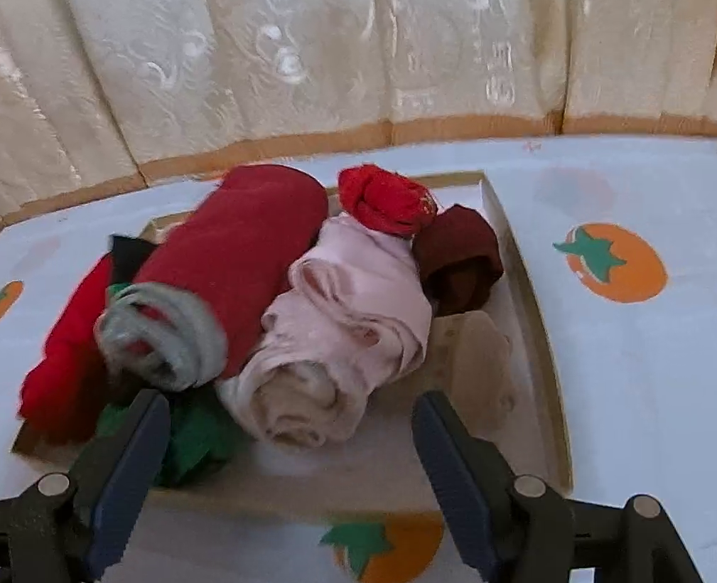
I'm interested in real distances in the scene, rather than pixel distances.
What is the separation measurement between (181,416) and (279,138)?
1.147 ft

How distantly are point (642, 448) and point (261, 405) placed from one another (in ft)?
0.64

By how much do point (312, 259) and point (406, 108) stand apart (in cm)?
29.1

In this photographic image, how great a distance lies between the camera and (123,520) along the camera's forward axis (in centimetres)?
7.1

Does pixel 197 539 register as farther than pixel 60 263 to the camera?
No

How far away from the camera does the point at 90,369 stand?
220 millimetres

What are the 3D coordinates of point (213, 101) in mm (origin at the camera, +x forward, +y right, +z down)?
(422, -152, -208)

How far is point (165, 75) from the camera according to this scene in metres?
0.39

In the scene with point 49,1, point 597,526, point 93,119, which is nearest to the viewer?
point 597,526

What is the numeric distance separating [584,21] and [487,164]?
0.18 meters

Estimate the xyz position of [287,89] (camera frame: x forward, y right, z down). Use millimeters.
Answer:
(410, -68, -208)

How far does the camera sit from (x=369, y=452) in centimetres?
20.9

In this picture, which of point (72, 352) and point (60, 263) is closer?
point (72, 352)

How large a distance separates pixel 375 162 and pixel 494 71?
15.8cm

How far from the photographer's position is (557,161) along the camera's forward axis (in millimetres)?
380

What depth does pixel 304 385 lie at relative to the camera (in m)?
0.19

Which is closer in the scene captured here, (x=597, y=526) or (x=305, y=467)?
(x=597, y=526)

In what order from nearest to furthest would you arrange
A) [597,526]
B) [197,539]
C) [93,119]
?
1. [597,526]
2. [197,539]
3. [93,119]

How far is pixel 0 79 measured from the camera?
364 mm

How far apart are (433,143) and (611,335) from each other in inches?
11.42

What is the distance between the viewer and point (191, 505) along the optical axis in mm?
185

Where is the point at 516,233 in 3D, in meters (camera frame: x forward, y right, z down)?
(0.316, 0.122, -0.043)

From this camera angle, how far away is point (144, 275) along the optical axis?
17.8cm
